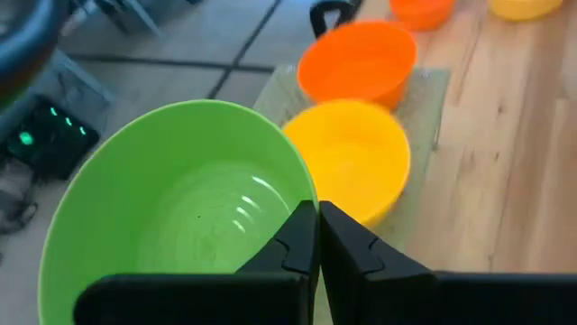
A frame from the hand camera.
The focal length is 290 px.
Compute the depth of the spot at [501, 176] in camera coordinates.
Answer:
Roughly 14.0 inches
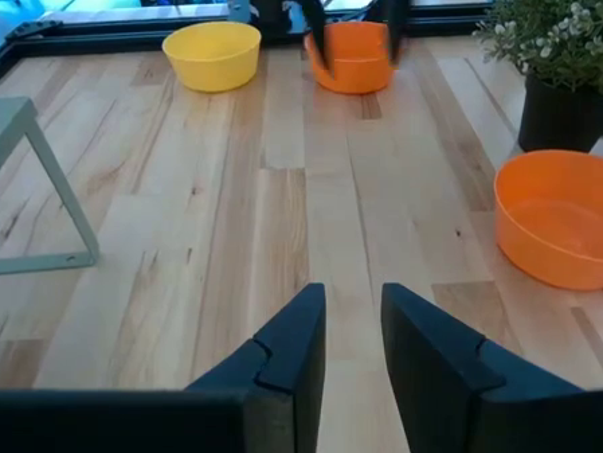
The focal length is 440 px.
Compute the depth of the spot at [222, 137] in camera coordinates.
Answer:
Roughly 18.1 inches
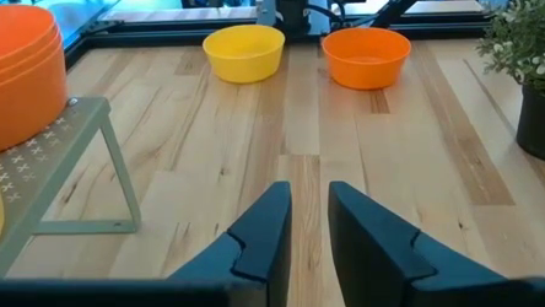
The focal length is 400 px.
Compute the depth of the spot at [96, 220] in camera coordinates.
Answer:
Roughly 14.9 inches
